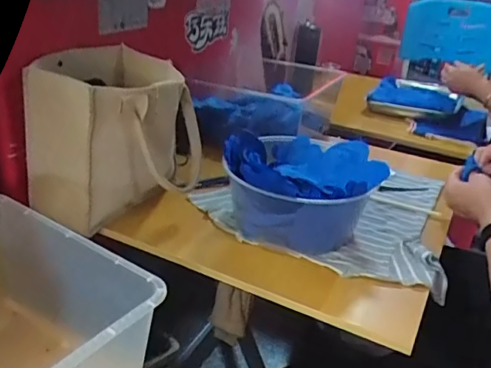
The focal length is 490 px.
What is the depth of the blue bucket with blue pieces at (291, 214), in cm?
73.1
